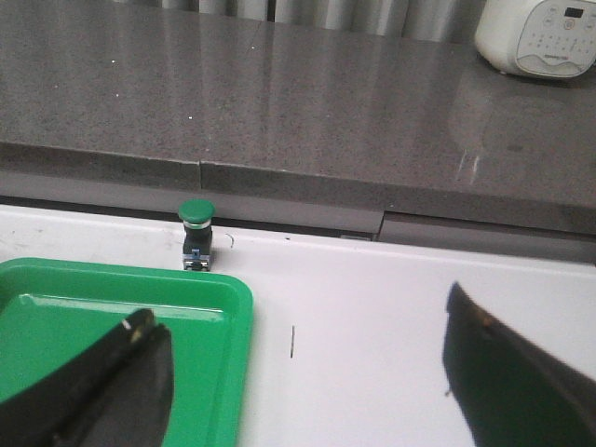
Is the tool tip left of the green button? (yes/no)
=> no
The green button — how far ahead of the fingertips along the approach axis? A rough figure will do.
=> 35 cm
